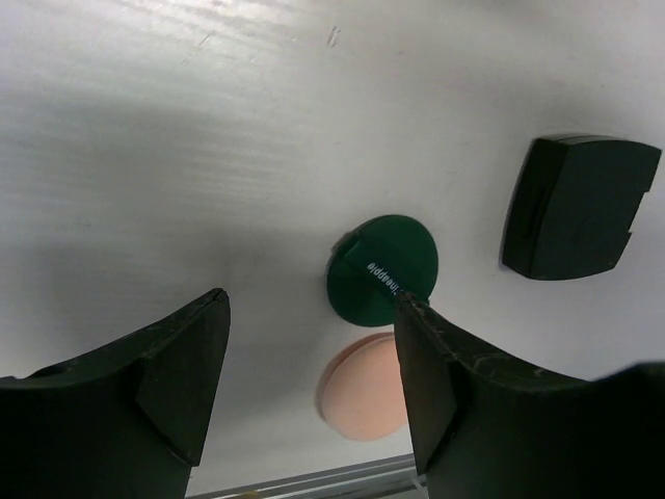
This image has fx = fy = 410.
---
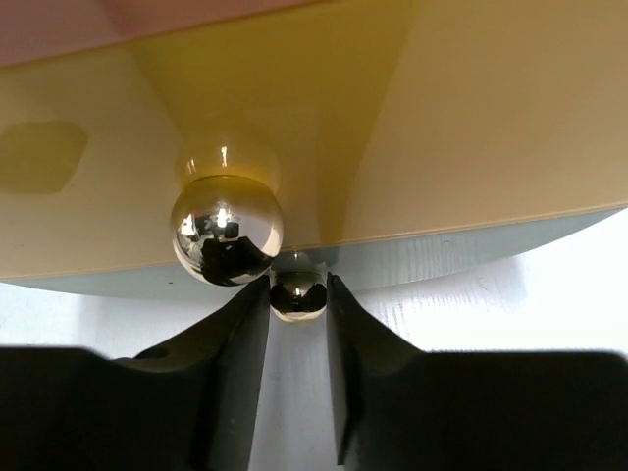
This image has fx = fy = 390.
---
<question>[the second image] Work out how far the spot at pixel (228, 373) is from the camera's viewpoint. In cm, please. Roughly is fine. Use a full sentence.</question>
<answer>The z-distance from the camera to the spot at pixel (228, 373) is 7 cm.</answer>
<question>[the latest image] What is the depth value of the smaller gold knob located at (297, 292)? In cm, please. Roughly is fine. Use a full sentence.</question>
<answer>Along the camera's viewing axis, the smaller gold knob located at (297, 292) is 14 cm out.</answer>
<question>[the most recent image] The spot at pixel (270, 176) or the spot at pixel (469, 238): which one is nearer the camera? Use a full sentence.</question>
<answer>Of the spot at pixel (270, 176) and the spot at pixel (469, 238), nearest the camera position is the spot at pixel (270, 176).</answer>
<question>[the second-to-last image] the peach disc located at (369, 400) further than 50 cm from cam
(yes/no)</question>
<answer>no</answer>
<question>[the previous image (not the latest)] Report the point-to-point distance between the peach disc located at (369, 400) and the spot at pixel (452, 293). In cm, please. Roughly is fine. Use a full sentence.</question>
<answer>Taking depth into account, the peach disc located at (369, 400) and the spot at pixel (452, 293) are 7 cm apart.</answer>
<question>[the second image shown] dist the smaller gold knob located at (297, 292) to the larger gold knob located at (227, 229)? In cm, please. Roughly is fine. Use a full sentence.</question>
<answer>From the smaller gold knob located at (297, 292) to the larger gold knob located at (227, 229) it is 6 cm.</answer>
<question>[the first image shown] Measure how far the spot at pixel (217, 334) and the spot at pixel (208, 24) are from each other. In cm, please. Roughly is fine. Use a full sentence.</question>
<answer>The actual distance between the spot at pixel (217, 334) and the spot at pixel (208, 24) is close to 9 cm.</answer>
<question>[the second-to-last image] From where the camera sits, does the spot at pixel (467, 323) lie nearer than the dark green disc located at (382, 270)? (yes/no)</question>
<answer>no</answer>
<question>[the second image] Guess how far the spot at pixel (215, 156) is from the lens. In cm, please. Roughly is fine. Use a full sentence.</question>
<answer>The z-distance from the camera to the spot at pixel (215, 156) is 8 cm.</answer>
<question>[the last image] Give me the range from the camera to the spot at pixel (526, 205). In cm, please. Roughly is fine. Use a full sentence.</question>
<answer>The depth of the spot at pixel (526, 205) is 11 cm.</answer>
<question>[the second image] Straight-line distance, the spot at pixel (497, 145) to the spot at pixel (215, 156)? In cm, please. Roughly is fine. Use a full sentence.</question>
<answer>Measured point to point, the spot at pixel (497, 145) and the spot at pixel (215, 156) are 6 cm apart.</answer>
